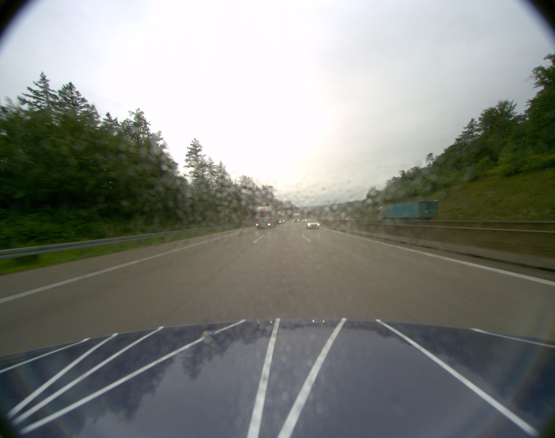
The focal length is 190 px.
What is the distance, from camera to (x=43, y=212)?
12.0 metres

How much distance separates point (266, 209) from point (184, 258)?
2411 centimetres

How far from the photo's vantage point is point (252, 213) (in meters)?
72.3

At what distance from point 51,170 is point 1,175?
7.73 feet

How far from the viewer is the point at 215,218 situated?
40.1 meters

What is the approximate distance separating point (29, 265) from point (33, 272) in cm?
90

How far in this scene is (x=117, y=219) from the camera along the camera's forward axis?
1745cm

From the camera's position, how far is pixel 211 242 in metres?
14.9

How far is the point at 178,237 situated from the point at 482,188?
173 ft

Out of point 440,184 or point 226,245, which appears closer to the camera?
point 226,245

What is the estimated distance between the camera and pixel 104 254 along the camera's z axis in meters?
10.5

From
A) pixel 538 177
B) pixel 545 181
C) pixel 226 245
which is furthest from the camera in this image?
pixel 538 177

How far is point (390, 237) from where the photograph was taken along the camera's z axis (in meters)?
12.6

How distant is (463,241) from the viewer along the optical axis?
295 inches

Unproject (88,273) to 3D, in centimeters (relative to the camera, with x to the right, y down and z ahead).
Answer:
(-652, 180, 668)

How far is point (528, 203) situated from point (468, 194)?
1404cm

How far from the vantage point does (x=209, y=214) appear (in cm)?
3766

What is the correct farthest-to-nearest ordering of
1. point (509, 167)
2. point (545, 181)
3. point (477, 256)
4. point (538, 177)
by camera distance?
point (509, 167), point (538, 177), point (545, 181), point (477, 256)

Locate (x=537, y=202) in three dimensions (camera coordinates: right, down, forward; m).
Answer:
(32.97, -2.33, 24.81)

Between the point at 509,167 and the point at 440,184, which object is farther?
the point at 440,184

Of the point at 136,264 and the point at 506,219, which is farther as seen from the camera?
the point at 506,219

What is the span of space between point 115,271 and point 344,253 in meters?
9.17

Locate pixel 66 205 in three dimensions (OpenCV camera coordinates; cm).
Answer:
(-1541, -117, 1416)
